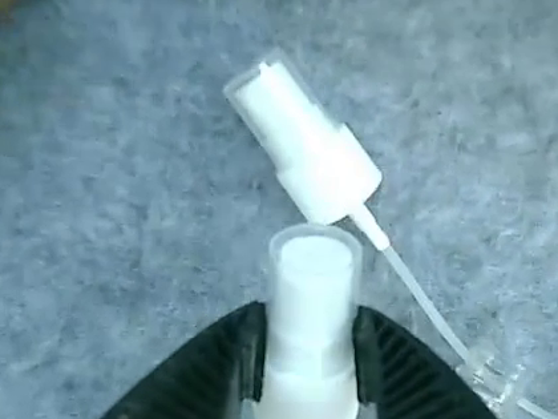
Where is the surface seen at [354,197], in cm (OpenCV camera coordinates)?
(1.9, -0.3, 14.9)

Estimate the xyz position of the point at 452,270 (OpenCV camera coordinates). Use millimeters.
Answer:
(51, 18, 171)

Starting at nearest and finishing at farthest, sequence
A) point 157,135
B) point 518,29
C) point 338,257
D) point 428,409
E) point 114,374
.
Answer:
point 428,409, point 338,257, point 518,29, point 157,135, point 114,374

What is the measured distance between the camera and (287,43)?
0.16 metres

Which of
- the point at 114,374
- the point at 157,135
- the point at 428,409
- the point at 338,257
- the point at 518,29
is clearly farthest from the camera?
the point at 114,374

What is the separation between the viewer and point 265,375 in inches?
5.20

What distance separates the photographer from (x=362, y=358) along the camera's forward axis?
0.386 ft

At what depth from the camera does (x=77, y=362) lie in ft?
0.64

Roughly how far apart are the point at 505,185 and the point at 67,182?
12.4cm

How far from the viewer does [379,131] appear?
0.529 feet

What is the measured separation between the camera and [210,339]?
0.12 m

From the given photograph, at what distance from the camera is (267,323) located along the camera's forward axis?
13.3 centimetres

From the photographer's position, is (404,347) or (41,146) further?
(41,146)

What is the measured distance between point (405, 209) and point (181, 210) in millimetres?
64

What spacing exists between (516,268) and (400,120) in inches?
2.18

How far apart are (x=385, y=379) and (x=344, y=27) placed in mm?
91

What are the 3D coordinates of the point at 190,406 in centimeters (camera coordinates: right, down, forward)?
(-1.4, 3.2, 9.9)

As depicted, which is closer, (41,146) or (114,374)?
(41,146)

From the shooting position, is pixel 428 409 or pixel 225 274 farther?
pixel 225 274

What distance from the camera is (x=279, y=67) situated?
144 mm

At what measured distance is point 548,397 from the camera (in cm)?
18.0

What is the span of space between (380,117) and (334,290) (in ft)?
0.19
